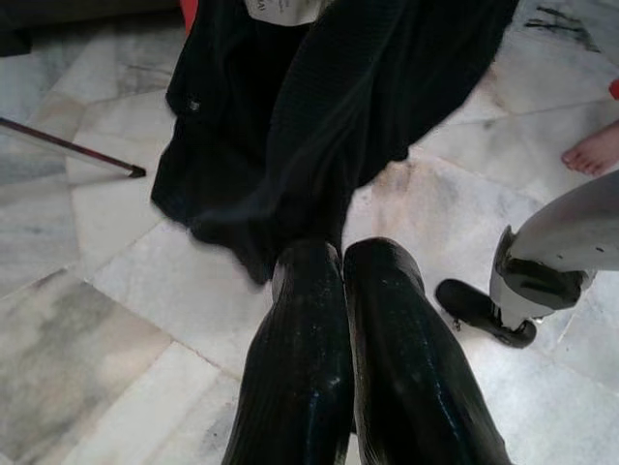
additional distance point (131, 254) beyond point (391, 246) (inches) = 26.8
point (525, 250) distance from lens (inches) = 14.9
depth of point (85, 220) (inches) = 31.3
